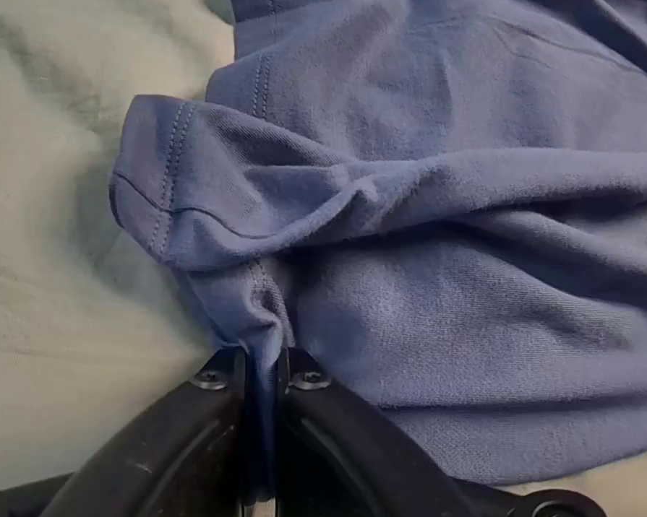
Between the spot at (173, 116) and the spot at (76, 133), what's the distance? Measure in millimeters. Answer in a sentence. A straight line from the spot at (173, 116) to the spot at (76, 133) would be 41 mm long.
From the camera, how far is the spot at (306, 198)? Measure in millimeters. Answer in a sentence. The camera sees the spot at (306, 198) at a depth of 114 mm.
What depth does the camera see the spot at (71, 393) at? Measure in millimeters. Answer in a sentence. From the look of it, the spot at (71, 393) is 94 mm from the camera.
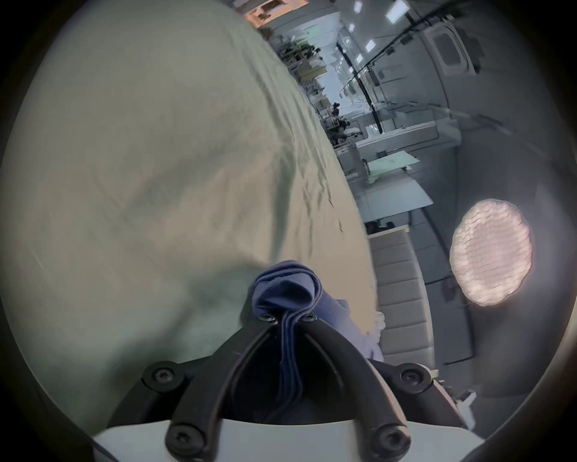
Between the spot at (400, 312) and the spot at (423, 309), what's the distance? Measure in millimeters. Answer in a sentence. A straight line from the spot at (400, 312) to the spot at (423, 309) would be 158 mm long.
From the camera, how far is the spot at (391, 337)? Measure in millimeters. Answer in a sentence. The camera sees the spot at (391, 337) at a depth of 768 mm.
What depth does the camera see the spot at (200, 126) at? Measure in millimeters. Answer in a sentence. From the look of it, the spot at (200, 126) is 128 mm from the camera.
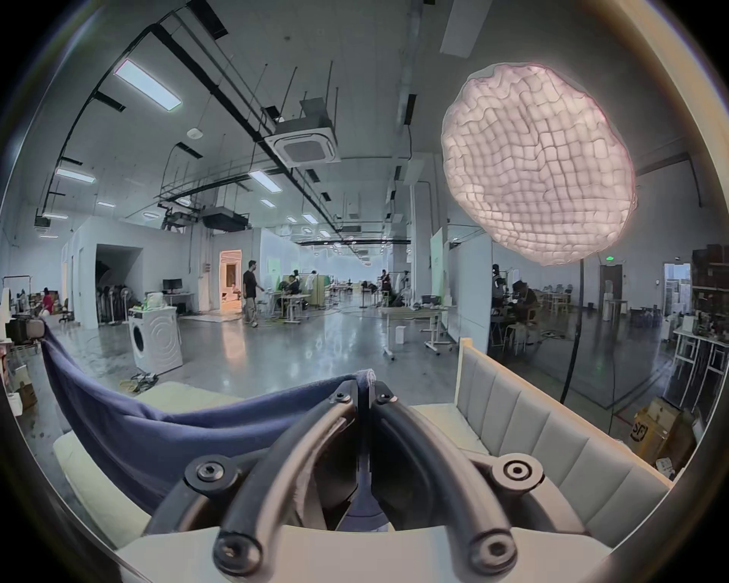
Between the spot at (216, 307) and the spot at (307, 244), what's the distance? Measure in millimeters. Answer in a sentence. A straight line from the spot at (216, 307) to the spot at (307, 244) would be 3517 mm long.
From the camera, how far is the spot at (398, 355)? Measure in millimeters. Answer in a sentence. The camera sees the spot at (398, 355) at a depth of 2575 mm.
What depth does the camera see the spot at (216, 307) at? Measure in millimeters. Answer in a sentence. From the look of it, the spot at (216, 307) is 5659 mm from the camera.
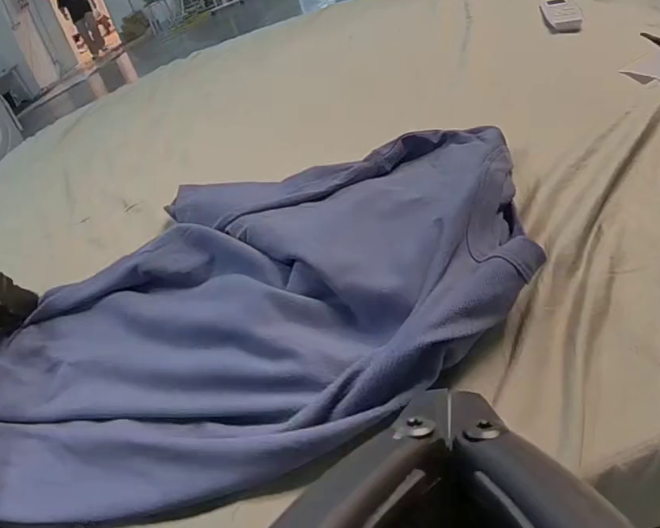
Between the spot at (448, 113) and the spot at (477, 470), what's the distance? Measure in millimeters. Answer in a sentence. A straight line from the spot at (448, 113) to the spot at (477, 470) would be 413 mm long.
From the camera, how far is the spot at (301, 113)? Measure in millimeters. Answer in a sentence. The camera sees the spot at (301, 113) at a depth of 553 mm.
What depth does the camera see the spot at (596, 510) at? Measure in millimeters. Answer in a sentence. From the look of it, the spot at (596, 510) is 58 mm from the camera.
